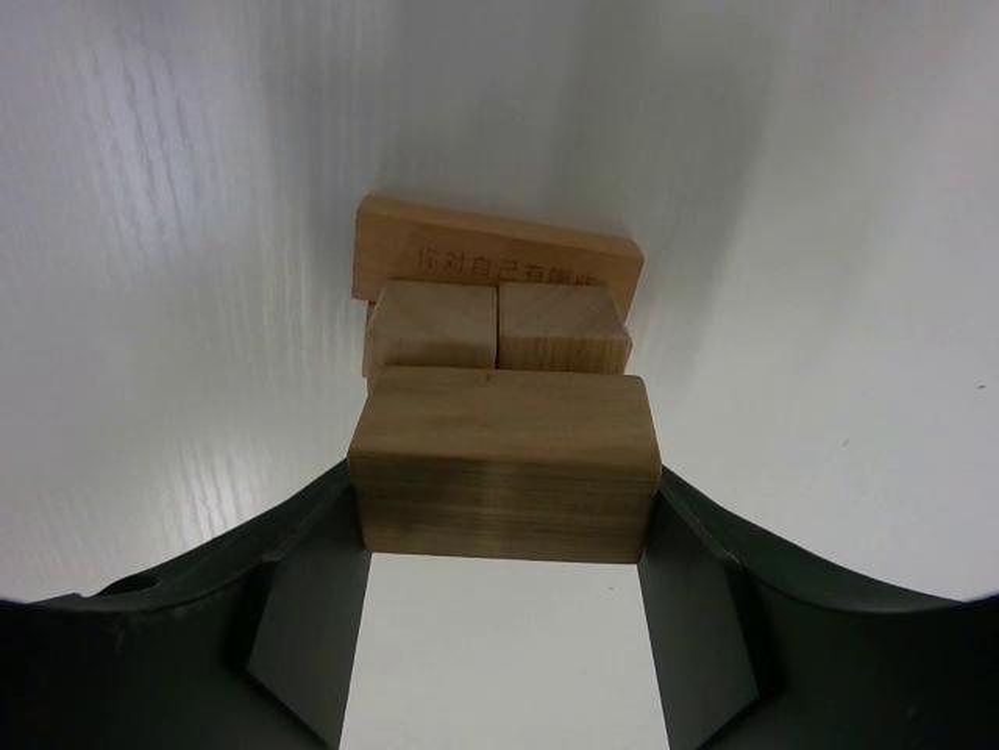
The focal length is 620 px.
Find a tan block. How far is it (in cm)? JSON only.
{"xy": [473, 461], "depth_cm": 11.7}
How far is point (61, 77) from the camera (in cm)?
14.5
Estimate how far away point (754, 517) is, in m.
0.232
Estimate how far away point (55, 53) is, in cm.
14.2
